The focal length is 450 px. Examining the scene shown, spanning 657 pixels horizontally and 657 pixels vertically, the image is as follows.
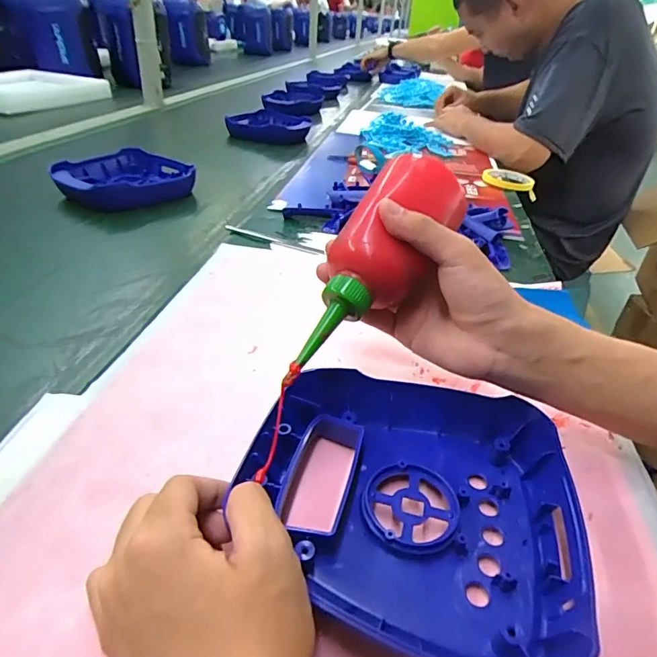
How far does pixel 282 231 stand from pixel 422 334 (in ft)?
1.18

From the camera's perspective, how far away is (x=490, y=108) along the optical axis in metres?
1.35

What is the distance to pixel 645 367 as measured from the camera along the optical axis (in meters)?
0.28

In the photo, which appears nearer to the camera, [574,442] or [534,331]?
[534,331]

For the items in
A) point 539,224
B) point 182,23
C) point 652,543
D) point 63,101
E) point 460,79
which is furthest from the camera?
point 460,79

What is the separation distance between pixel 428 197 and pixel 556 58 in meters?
0.84

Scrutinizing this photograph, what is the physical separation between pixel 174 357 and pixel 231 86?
162.6 cm

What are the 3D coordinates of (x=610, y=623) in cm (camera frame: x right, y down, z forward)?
(14.1, 14.7, 22.6)

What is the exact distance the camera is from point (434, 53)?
193.3cm

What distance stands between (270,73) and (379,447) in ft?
7.08

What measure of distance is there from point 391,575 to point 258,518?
9.3cm

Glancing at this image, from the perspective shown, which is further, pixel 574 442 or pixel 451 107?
pixel 451 107

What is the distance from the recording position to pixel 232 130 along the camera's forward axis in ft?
3.51

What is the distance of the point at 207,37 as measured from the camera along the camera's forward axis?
233.5cm

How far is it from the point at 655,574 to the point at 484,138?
0.97 m

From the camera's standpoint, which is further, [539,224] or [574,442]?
[539,224]

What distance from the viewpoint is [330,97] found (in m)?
1.54

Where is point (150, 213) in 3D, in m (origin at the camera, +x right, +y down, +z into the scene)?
(-0.259, -0.167, 0.657)

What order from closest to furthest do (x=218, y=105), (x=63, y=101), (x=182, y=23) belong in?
(x=63, y=101) < (x=218, y=105) < (x=182, y=23)

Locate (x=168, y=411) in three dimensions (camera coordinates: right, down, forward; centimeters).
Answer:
(-11.4, 5.9, 32.1)

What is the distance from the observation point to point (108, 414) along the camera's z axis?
0.32m

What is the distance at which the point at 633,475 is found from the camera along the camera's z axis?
303mm

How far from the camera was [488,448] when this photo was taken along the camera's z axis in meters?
0.31
